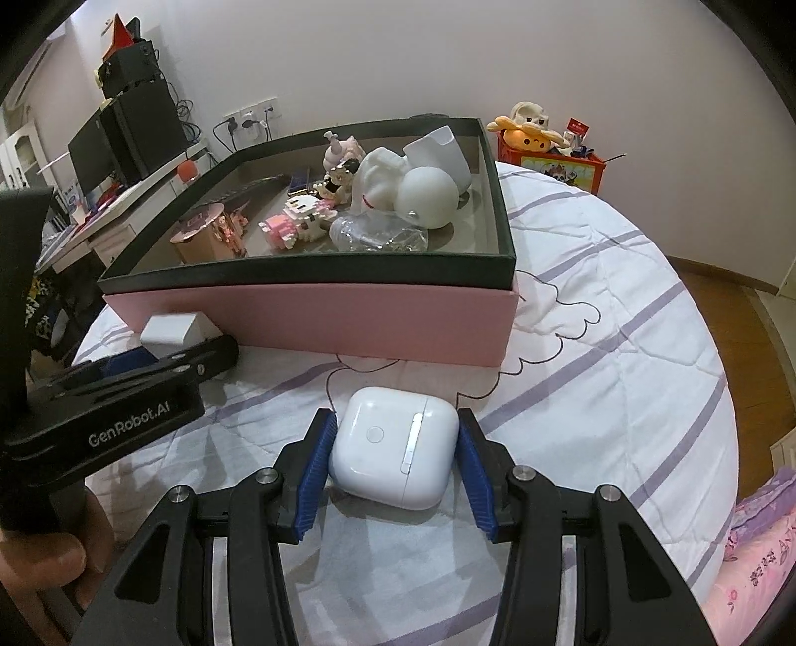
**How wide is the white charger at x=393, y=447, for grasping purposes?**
41 millimeters

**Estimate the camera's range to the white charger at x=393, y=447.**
96 millimeters

